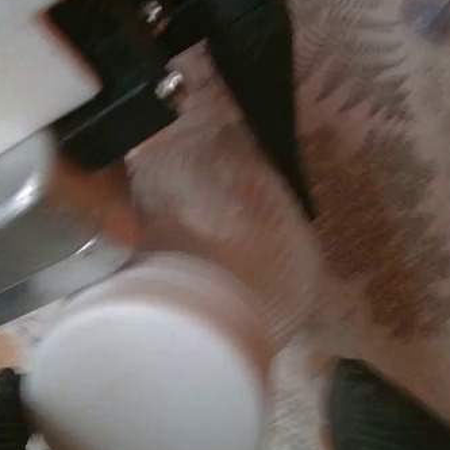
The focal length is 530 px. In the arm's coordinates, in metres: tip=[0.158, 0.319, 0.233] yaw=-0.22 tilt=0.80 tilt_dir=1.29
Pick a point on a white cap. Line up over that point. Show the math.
White cap: pixel (147, 383)
Where the gripper would land: (180, 387)
Offset right in the image: about -0.006 m
Offset up in the image: about 0.001 m
Image right, in the arm's axes = (cos(yaw), sin(yaw)) = (cos(-0.22), sin(-0.22)) = (0.976, -0.218)
Image up, in the arm's axes = (-sin(yaw), cos(yaw)) = (0.218, 0.976)
Move = offset right * image right + offset up * image up = -0.006 * (0.976, -0.218) + 0.001 * (0.218, 0.976) = (-0.006, 0.002) m
Target = tip + move = (0.158, 0.319) + (-0.006, 0.002) = (0.152, 0.321) m
Distance to move = sqrt((-0.006)^2 + 0.002^2) = 0.006 m
Already lined up (within 0.02 m)? 0.006 < 0.02, so yes
